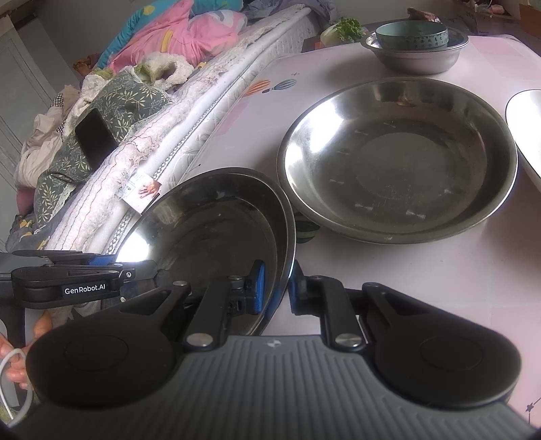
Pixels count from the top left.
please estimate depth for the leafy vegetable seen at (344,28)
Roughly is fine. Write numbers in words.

fifty centimetres

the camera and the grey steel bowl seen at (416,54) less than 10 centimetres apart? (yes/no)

no

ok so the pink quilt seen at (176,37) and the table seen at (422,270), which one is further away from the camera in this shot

the pink quilt

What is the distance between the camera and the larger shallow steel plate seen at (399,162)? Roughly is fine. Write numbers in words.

nineteen centimetres

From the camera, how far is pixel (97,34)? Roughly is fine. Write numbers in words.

one hundred eighty-three centimetres

